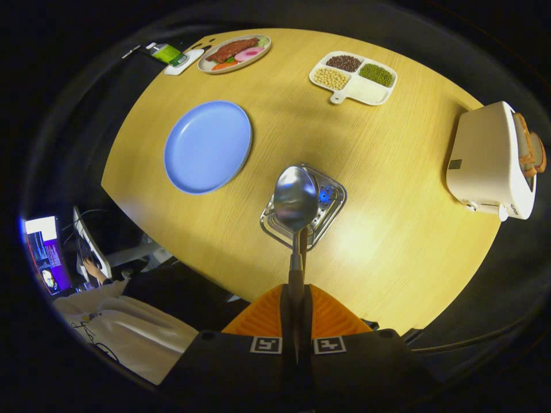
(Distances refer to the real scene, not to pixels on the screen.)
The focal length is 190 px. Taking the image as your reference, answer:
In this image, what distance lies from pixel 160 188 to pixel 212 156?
0.531 ft

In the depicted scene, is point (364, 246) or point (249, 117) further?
point (249, 117)

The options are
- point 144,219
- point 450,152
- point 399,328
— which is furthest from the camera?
point 144,219

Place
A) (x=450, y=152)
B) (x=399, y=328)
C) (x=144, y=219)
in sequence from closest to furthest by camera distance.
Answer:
(x=450, y=152) → (x=399, y=328) → (x=144, y=219)

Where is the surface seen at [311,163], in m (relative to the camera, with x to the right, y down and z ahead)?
(0.059, -0.082, 0.302)

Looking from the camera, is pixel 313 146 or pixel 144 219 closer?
pixel 313 146

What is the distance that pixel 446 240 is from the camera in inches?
9.52

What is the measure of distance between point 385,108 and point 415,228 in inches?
10.32

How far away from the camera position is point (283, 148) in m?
0.312

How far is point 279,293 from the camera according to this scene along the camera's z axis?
118 mm

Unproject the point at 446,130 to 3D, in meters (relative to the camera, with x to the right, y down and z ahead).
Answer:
(0.336, -0.188, 0.228)

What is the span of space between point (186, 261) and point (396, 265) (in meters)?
0.430

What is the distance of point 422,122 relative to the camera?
9.60 inches

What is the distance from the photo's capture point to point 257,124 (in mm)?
323

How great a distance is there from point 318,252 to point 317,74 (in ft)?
1.281

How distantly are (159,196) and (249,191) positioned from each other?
0.235 meters

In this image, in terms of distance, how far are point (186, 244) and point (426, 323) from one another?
1.969ft

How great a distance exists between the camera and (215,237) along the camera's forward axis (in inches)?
13.70

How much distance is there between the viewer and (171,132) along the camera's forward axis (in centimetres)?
33.1

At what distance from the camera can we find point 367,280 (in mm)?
283

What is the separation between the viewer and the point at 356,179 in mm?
285

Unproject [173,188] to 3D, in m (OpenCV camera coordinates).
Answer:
(-0.227, -0.047, 0.370)

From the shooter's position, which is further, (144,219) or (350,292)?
(144,219)
